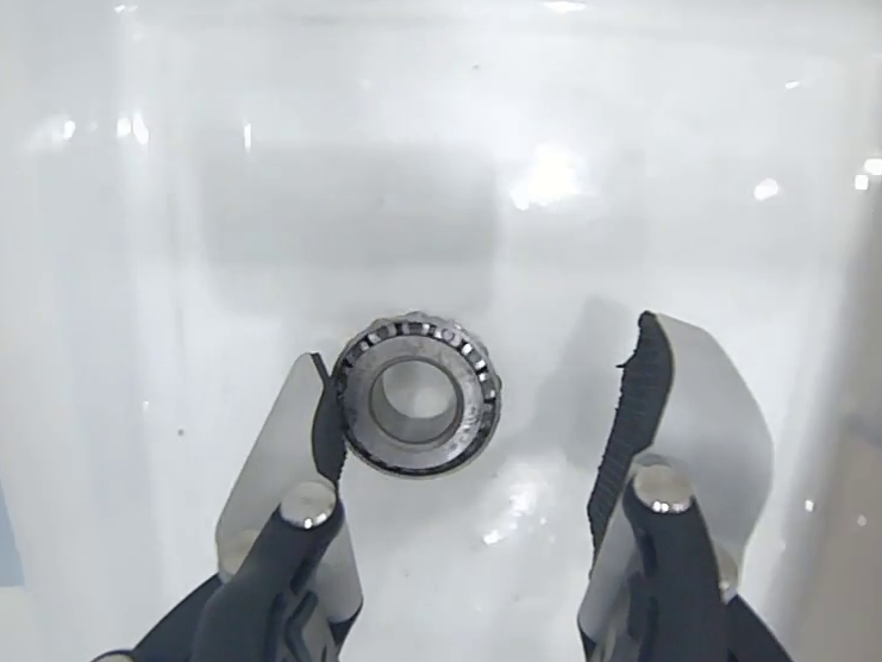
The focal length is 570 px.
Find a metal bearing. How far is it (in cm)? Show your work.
Pixel: (392, 438)
Opposite edges: (401, 315), (438, 473)
Apparent size = √((438 − 401)² + (473 − 315)²) = 162 px
Real size ≈ 3.5 cm
Distance from the camera = focal length × real size / apparent size = 570 × 3.5 / 162 = 12.3 cm
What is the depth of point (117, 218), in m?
0.131
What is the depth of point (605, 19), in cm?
11.6
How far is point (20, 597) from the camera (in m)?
0.161
